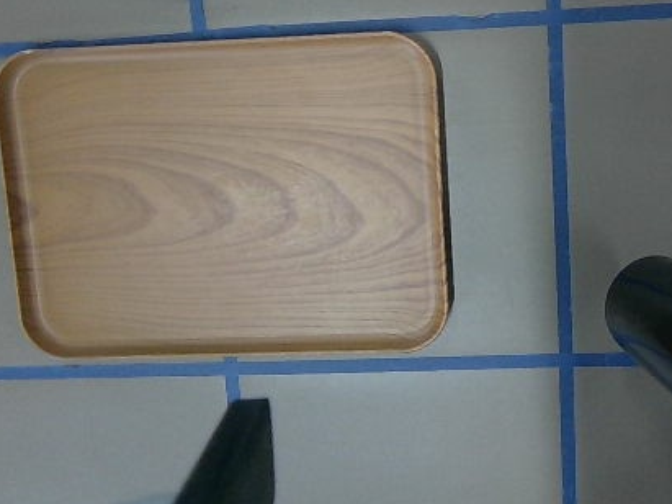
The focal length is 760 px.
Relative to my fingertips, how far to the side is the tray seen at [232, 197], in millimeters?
161 millimeters left
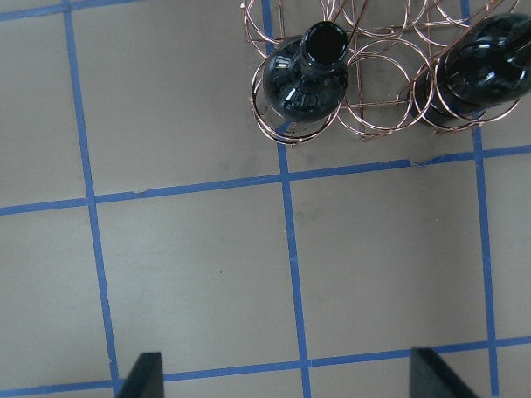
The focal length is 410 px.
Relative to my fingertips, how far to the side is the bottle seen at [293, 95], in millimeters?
19 millimeters right
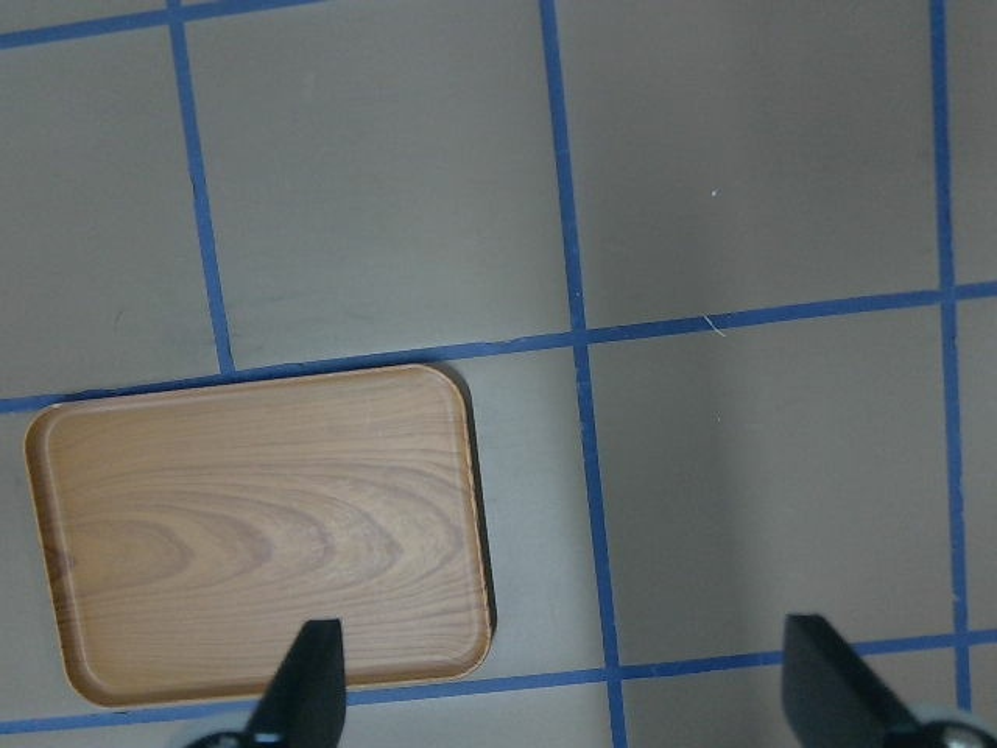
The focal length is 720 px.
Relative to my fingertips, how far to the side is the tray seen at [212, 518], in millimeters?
230 millimeters left
